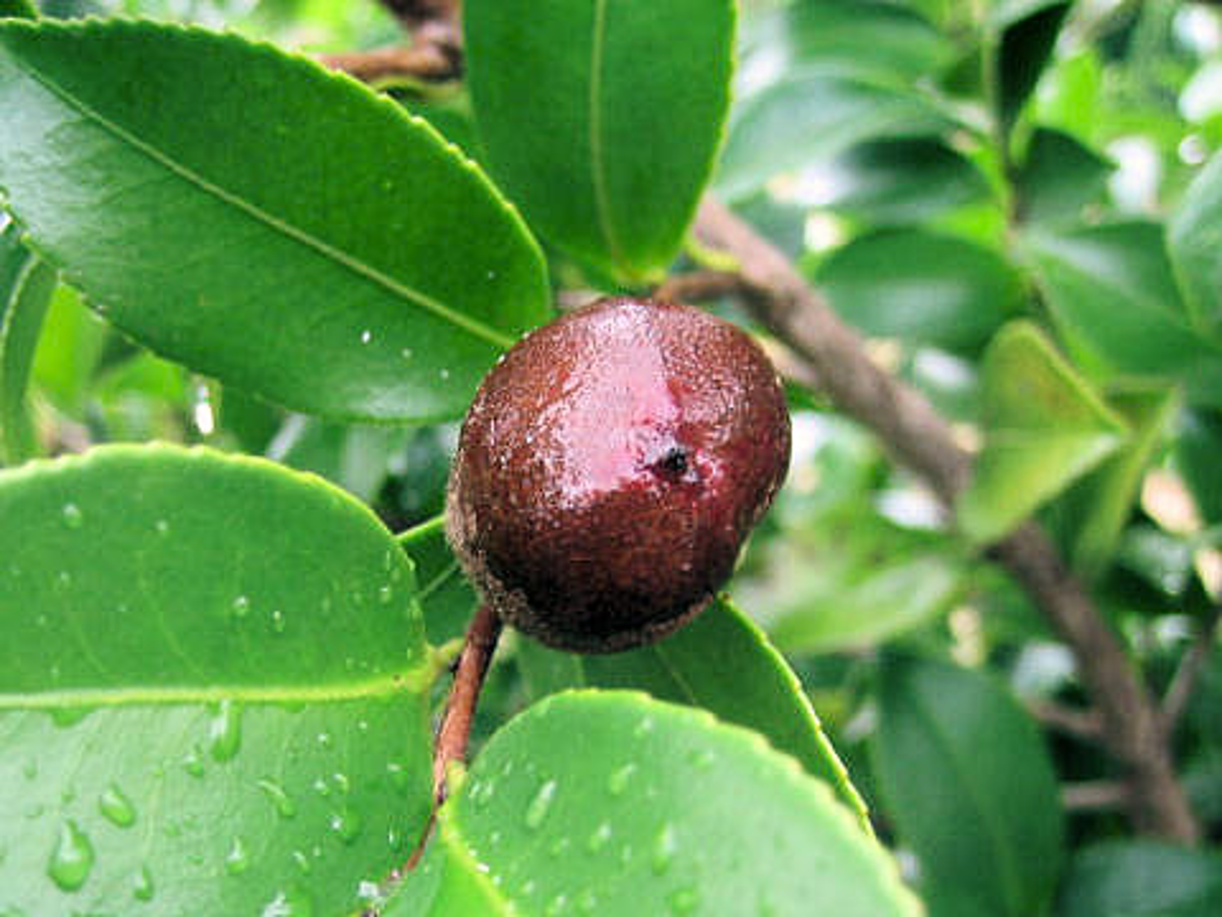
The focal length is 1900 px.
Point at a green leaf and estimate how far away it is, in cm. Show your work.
Position in the image: (711, 683)
Endpoints: (523, 643), (843, 765)
Apparent span = √((843 - 523)² + (765 - 643)²) = 342 px
Real span ≈ 2.7 cm
Depth = focal length · real span / apparent span = 1900 · 2.7 / 342 = 15.0 cm
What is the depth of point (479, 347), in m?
0.164
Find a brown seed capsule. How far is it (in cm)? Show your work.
Position in the image: (617, 472)
Endpoints: (505, 617), (729, 324)
Apparent span = √((729 - 505)² + (617 - 324)²) = 369 px
Real span ≈ 2.7 cm
Depth = focal length · real span / apparent span = 1900 · 2.7 / 369 = 13.9 cm
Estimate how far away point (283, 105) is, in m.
0.146
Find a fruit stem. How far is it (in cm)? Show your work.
Position in the image: (459, 714)
Endpoints: (400, 877), (490, 607)
Apparent span = √((490 - 400)² + (877 - 607)²) = 285 px
Real span ≈ 2.1 cm
Depth = focal length · real span / apparent span = 1900 · 2.1 / 285 = 14.0 cm
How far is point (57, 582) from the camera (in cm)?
13.1
